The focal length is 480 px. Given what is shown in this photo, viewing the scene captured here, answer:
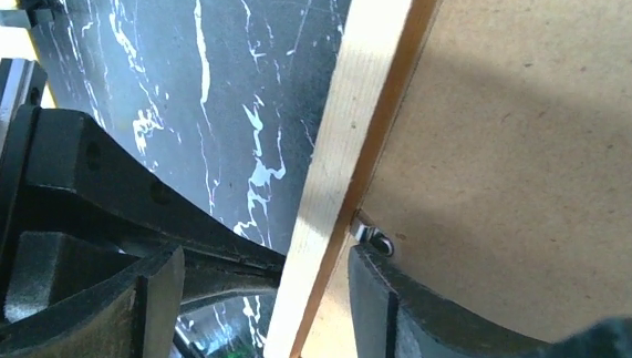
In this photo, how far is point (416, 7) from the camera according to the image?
101mm

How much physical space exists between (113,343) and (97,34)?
268mm

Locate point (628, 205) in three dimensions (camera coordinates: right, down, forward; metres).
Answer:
(0.055, 0.005, 0.086)

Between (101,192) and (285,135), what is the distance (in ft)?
0.244

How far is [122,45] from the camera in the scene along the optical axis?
27.3 centimetres

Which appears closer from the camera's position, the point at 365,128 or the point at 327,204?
the point at 365,128

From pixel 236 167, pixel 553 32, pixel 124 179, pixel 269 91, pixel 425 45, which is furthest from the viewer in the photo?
pixel 236 167

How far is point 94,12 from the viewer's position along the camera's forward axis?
0.288 metres

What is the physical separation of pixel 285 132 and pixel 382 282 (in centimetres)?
8.8

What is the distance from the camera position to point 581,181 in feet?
0.299

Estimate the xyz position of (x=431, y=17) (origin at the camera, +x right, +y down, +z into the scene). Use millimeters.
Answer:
(24, -34, 104)

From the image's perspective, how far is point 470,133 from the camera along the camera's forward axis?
10.6 cm

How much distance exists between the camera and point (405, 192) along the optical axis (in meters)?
0.127

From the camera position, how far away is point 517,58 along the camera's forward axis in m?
0.093

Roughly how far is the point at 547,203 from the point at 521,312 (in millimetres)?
30

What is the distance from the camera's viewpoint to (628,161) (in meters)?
0.084

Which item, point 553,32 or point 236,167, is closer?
point 553,32
